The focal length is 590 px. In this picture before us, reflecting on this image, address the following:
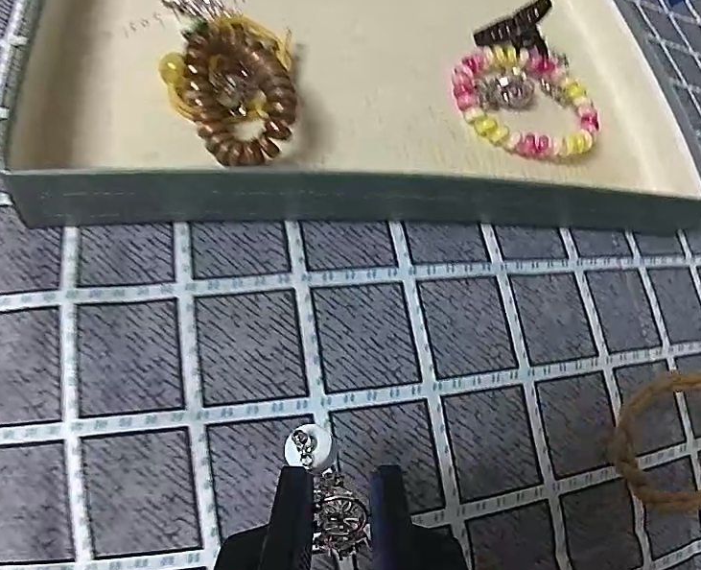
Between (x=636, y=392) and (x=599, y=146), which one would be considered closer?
(x=636, y=392)

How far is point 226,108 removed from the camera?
8.27 inches

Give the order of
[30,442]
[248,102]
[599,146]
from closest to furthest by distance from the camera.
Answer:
1. [30,442]
2. [248,102]
3. [599,146]

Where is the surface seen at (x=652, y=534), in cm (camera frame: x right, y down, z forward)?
(11.9, 9.5, 19.5)

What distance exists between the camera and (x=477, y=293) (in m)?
0.218

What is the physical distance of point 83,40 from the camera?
0.218 meters

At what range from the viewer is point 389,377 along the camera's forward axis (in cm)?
19.5

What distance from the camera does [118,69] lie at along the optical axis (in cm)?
21.6

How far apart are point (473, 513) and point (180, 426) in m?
0.099

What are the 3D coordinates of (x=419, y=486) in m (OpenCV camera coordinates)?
(0.022, 0.065, 0.182)

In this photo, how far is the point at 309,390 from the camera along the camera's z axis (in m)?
0.187

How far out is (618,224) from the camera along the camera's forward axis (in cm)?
24.3

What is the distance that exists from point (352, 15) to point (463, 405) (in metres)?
0.184

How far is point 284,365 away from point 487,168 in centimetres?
12.1

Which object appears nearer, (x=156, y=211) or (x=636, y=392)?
(x=156, y=211)

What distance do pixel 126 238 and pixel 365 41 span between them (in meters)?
0.141

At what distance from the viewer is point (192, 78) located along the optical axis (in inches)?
8.01

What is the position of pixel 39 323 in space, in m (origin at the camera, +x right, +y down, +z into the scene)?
(-0.099, 0.011, 0.171)

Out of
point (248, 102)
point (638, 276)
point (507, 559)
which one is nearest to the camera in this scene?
point (507, 559)

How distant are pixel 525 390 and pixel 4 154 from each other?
0.634ft

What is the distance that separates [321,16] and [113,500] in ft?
0.720

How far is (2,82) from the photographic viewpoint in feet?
0.672

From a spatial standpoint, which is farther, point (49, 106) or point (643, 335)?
point (643, 335)
